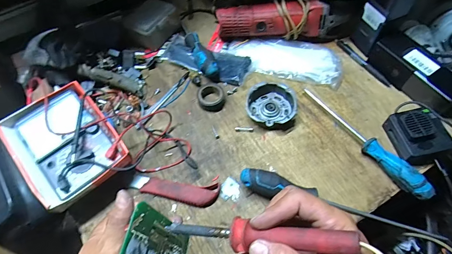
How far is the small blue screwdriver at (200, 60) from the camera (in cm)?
56.3
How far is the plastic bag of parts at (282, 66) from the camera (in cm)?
56.7
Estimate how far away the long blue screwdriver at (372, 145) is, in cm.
47.2
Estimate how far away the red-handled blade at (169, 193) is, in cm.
45.2
